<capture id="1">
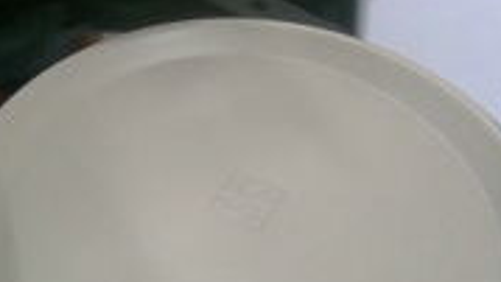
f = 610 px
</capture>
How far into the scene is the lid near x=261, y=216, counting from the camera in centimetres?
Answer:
7.7
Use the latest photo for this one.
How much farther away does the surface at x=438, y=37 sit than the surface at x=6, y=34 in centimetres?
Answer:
29.2
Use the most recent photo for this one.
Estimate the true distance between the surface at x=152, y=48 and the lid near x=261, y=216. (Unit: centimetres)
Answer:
3.0
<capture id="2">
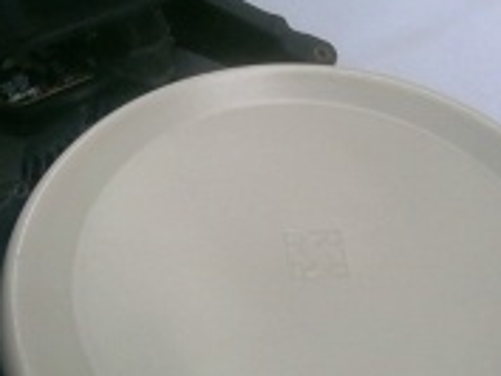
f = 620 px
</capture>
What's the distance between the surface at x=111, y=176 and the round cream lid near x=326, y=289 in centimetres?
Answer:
3.3
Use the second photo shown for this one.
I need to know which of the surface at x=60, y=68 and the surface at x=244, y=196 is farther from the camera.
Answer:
surface at x=60, y=68
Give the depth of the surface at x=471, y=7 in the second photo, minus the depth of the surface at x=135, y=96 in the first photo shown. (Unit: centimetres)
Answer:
41.1
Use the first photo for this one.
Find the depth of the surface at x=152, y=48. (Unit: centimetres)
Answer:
8.9
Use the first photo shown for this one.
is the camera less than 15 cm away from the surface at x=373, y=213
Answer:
Yes
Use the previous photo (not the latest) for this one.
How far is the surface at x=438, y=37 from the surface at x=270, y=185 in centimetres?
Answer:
35.1
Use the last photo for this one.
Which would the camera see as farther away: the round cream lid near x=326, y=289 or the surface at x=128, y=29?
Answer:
surface at x=128, y=29
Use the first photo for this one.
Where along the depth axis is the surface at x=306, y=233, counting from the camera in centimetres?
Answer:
7.6
